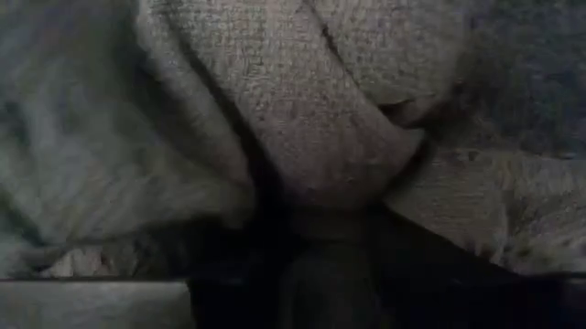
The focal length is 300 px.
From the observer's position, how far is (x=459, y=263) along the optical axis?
0.206 feet

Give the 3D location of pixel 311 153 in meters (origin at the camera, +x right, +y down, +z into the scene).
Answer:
(0.005, -0.004, 0.089)

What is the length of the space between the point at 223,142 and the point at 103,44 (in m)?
0.043

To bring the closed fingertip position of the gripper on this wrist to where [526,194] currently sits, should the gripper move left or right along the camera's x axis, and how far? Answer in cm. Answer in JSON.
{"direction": "right", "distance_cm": 6.4}

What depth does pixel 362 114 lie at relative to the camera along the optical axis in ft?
0.280

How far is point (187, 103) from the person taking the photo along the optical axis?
0.084 m

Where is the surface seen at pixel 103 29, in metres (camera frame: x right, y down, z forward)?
(-0.054, -0.039, 0.083)

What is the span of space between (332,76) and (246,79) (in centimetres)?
2.4

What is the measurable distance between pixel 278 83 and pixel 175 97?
0.097 ft

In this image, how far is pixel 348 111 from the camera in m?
0.085

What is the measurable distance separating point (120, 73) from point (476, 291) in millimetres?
99

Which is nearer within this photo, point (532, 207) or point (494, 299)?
point (494, 299)

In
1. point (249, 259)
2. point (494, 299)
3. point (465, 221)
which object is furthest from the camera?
point (465, 221)

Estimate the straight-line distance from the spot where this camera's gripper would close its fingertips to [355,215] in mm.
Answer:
17

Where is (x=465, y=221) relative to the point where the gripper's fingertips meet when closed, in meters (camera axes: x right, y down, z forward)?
(0.044, -0.002, -0.017)

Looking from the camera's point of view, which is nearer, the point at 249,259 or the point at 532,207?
the point at 249,259

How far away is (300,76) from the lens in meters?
0.083

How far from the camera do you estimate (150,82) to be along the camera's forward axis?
0.084 meters

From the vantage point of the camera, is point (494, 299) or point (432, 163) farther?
point (432, 163)

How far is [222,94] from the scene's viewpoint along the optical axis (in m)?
0.085

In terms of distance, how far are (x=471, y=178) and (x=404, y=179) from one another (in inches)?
0.84

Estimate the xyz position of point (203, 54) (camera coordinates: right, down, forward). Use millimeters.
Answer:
(-26, -32, 82)

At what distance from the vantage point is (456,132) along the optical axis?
9.7 centimetres

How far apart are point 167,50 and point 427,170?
0.086 metres

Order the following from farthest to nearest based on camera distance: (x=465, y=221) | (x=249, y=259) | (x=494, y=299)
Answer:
(x=465, y=221)
(x=249, y=259)
(x=494, y=299)

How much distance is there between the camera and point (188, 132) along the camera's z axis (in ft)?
0.280
